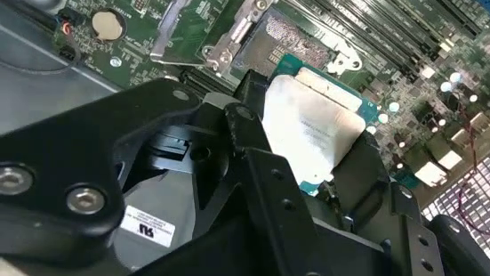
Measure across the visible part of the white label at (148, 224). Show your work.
Actual size ≈ 1.3 cm
Opposite edges: (143, 236), (152, 216)
Size in pixels = √((152 − 143)² + (236 − 216)²) = 22 px
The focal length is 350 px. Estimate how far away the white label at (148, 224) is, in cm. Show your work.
Depth = focal length × actual size ÷ size in pixels = 350 × 1.3 ÷ 22 = 20.7 cm
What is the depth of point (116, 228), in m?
0.064
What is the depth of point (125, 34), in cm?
25.1
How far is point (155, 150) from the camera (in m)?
0.103
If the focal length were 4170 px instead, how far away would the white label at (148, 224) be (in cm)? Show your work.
Depth = focal length × actual size ÷ size in pixels = 4170 × 1.3 ÷ 22 = 246.4 cm
